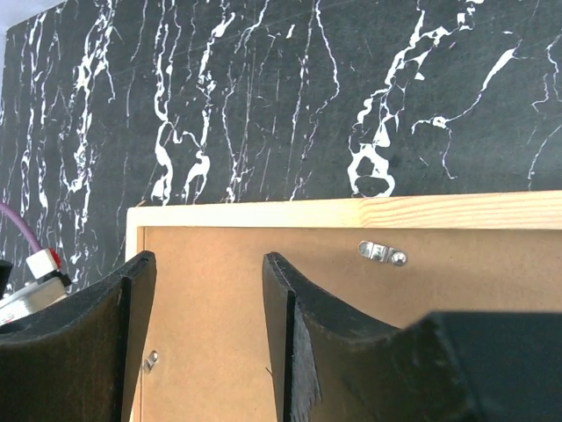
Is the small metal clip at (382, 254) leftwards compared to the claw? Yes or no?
No.
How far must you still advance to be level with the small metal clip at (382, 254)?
21 mm.
